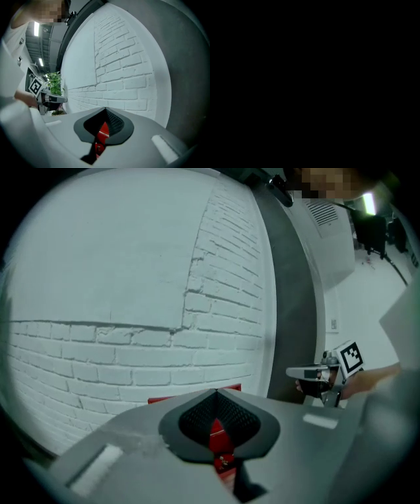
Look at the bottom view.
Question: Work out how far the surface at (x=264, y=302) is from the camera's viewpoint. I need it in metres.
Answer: Somewhere near 0.439 metres.

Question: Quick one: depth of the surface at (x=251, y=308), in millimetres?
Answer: It's about 409 millimetres away.

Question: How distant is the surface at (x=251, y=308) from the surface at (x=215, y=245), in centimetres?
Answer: Approximately 30.6 centimetres.

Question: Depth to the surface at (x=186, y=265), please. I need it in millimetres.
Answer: Its depth is about 283 millimetres.

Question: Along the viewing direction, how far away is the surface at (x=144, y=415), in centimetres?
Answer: Somewhere near 5.4 centimetres.

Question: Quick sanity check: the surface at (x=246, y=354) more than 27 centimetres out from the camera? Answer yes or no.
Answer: Yes

